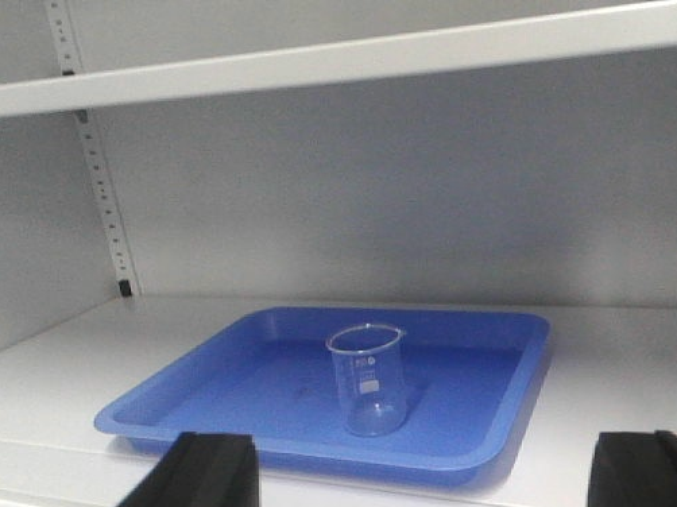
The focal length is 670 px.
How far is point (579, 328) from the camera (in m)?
0.690
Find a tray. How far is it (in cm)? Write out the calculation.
Position in the image: (258, 380)
Endpoints: (139, 385), (529, 400)
Apparent span = sqrt((529 - 139)^2 + (400 - 385)^2) = 390 px
Physical span ≈ 33.6 cm
Distance from the camera = focal length * physical span / apparent span = 670 * 33.6 / 390 = 57.7 cm
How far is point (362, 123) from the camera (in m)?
0.762
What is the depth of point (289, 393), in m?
0.606
